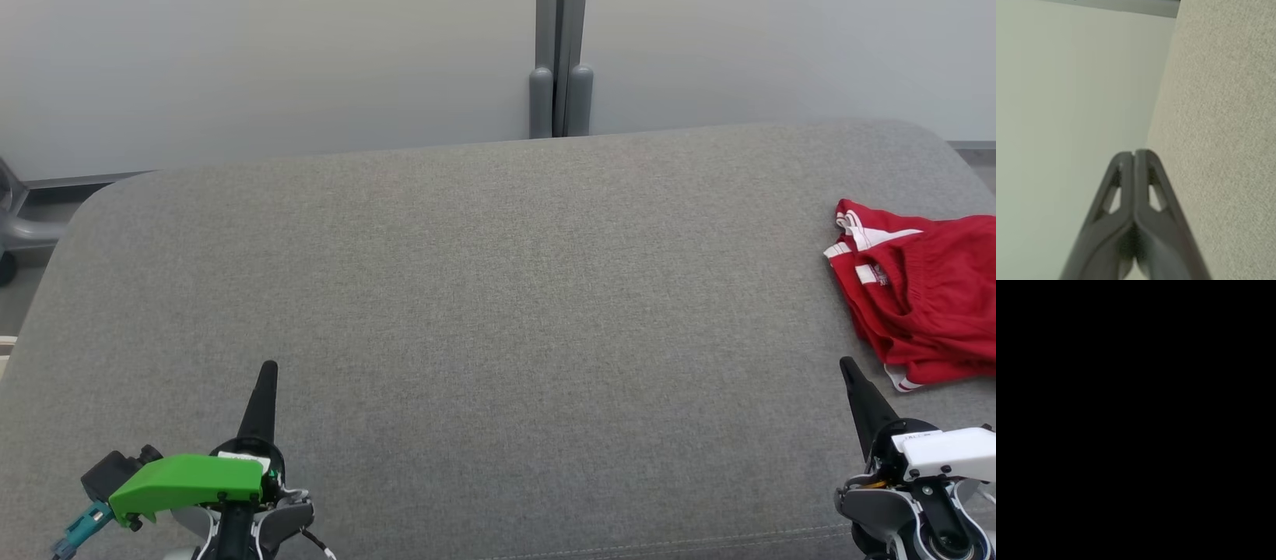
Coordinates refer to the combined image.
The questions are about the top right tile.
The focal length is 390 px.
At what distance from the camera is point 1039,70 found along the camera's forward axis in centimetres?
86.6

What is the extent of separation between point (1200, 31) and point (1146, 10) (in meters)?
0.492

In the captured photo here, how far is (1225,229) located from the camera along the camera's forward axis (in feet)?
0.952

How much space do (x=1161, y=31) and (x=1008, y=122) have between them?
0.422 m

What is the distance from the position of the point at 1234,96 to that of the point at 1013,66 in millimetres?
674

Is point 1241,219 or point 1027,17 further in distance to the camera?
point 1027,17

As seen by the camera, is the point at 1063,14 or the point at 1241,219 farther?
the point at 1063,14

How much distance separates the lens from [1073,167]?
1029mm

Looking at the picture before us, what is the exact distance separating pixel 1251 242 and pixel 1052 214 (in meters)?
0.923

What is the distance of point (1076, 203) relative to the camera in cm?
109.9

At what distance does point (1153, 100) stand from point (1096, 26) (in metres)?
0.226

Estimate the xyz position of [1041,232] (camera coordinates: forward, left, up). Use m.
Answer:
(1.144, 0.280, -0.273)

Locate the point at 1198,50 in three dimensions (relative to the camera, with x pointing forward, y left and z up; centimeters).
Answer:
(36.4, -5.8, 8.3)

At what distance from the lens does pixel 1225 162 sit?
0.295 metres

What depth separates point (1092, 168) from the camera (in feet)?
3.386

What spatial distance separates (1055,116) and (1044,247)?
1.514 ft

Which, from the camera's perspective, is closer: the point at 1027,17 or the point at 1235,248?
the point at 1235,248

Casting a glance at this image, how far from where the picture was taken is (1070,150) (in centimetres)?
99.8

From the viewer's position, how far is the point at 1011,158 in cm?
98.8

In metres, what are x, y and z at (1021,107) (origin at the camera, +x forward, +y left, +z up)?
(0.911, 0.271, 0.077)

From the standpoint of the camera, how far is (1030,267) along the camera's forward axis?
4.020ft
